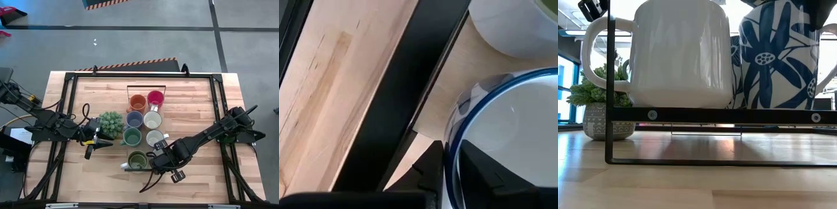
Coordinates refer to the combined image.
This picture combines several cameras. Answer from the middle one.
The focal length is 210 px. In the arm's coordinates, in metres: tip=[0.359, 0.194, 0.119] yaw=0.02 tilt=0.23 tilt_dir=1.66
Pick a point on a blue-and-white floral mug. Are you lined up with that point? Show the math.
Blue-and-white floral mug: pixel (542, 151)
Spot straight below the gripper: (445, 123)
Error right in the image ≈ 0.073 m
Error up in the image ≈ -0.014 m
Image right, in the arm's axes = (cos(yaw), sin(yaw)) = (cos(0.02), sin(0.02)) = (1.000, 0.020)
Image up, in the arm's axes = (-sin(yaw), cos(yaw)) = (-0.020, 1.000)
Move = error right · image right + error up · image up = 0.073 · (1.000, 0.020) + (-0.014) · (-0.020, 1.000) = (0.073, -0.013) m
Target = tip + move = (0.359, 0.194) + (0.073, -0.013) = (0.432, 0.181) m
Length of the move = √(0.073² + (-0.013)²) = 0.074 m
Lined up (within 0.02 m)? 0.074 ≥ 0.02, so no
